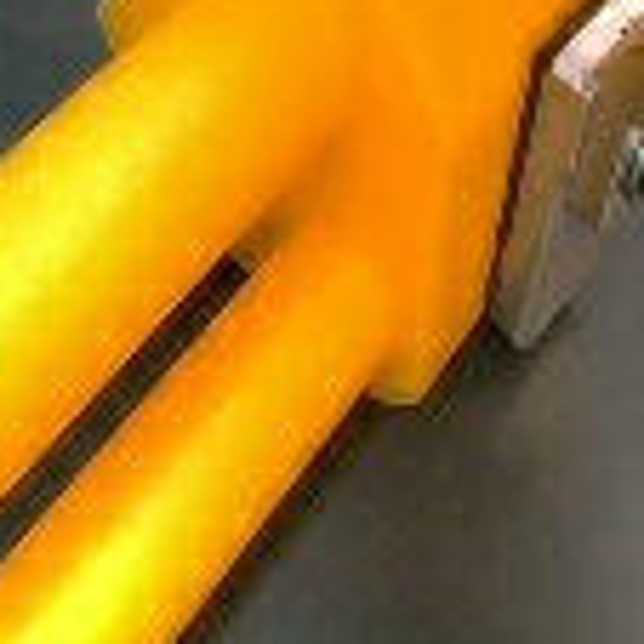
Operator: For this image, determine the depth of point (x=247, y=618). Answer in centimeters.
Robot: ~12.0 centimeters.
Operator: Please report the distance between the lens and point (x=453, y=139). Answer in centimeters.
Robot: ~10.0 centimeters.
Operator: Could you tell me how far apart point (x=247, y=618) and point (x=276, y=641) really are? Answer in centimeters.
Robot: ~0.5 centimeters.
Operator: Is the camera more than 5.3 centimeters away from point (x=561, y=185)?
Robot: Yep.
